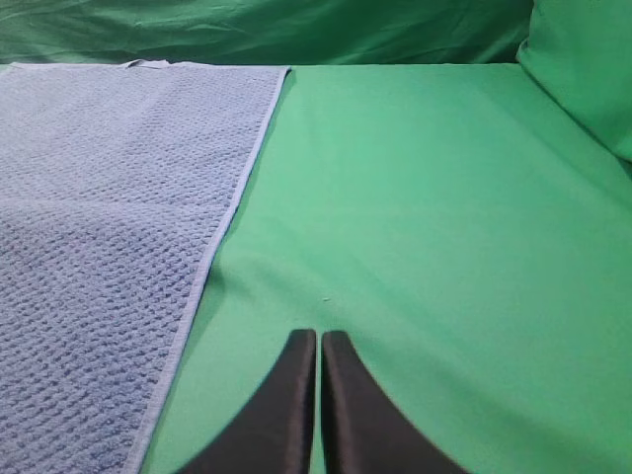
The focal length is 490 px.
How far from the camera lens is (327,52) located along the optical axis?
0.696 meters

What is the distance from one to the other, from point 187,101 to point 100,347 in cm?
37.0

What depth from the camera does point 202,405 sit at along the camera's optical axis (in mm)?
255

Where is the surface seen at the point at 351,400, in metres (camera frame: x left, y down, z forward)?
(-0.006, 0.030, 0.084)

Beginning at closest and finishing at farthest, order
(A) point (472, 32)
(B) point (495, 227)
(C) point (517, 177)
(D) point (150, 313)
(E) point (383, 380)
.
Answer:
1. (E) point (383, 380)
2. (D) point (150, 313)
3. (B) point (495, 227)
4. (C) point (517, 177)
5. (A) point (472, 32)

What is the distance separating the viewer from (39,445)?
0.240 m

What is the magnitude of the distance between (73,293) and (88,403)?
9.3 centimetres

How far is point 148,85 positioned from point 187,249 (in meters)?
0.360

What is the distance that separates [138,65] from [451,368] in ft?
2.022

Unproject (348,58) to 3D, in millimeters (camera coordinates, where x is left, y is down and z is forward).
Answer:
(-46, -237, 698)

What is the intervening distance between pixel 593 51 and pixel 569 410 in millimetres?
381

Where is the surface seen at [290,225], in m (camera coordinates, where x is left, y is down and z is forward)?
(0.020, 0.001, 0.378)

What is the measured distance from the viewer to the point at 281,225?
0.378 metres

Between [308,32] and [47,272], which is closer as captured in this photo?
[47,272]

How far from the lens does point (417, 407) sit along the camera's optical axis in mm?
250

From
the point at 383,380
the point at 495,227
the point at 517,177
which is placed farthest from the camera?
the point at 517,177

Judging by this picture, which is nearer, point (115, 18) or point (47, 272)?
point (47, 272)

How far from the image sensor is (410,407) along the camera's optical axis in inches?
9.84

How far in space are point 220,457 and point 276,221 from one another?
31.8cm

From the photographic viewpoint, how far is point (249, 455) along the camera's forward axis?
6.8cm

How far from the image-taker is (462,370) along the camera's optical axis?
0.874 feet

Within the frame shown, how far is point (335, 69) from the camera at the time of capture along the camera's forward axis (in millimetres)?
656

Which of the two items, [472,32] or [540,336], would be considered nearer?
[540,336]
